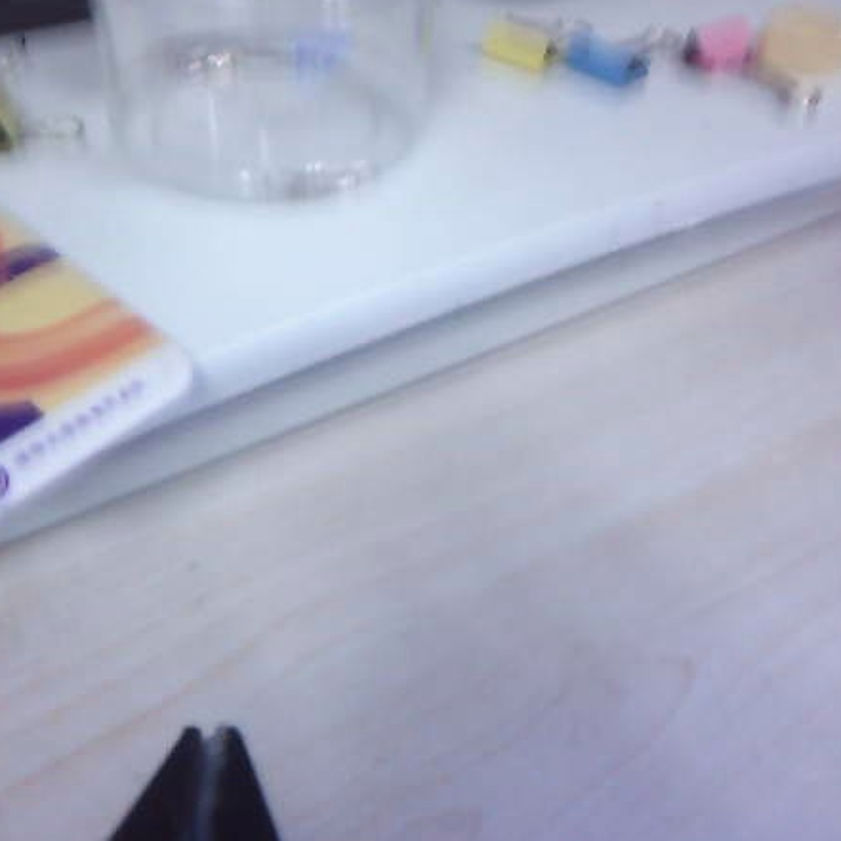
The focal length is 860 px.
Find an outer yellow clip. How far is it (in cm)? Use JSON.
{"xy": [523, 46], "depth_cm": 30.5}
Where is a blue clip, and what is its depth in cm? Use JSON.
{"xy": [613, 61], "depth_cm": 29.7}
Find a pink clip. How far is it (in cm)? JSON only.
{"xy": [723, 42], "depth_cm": 30.4}
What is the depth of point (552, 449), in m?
0.260
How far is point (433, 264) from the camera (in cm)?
22.9
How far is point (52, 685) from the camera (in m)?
0.208
